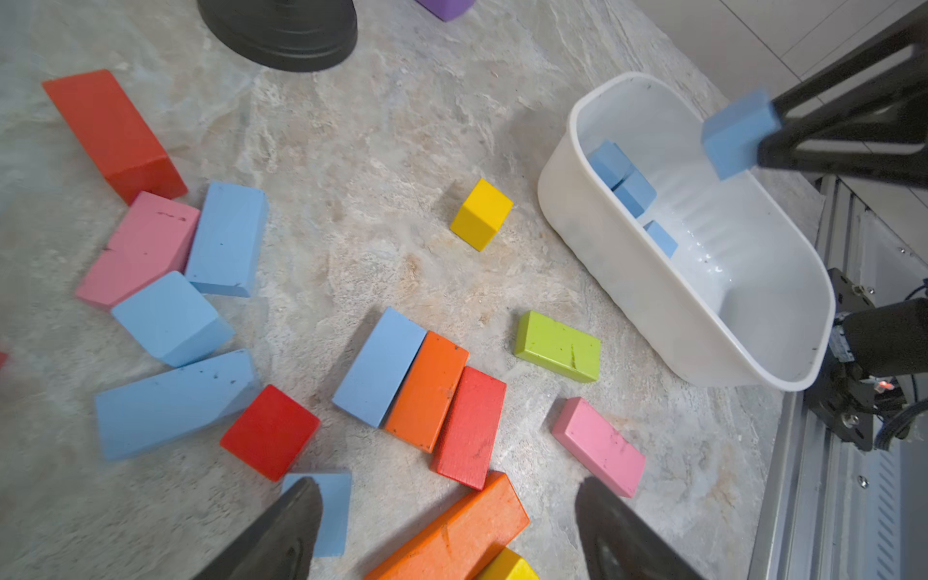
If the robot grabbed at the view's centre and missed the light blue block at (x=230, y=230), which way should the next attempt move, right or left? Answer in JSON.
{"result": "left"}
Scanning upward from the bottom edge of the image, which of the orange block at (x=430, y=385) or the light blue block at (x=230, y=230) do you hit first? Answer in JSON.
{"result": "the orange block"}
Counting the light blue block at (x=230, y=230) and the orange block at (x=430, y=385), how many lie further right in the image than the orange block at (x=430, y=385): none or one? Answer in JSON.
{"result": "none"}
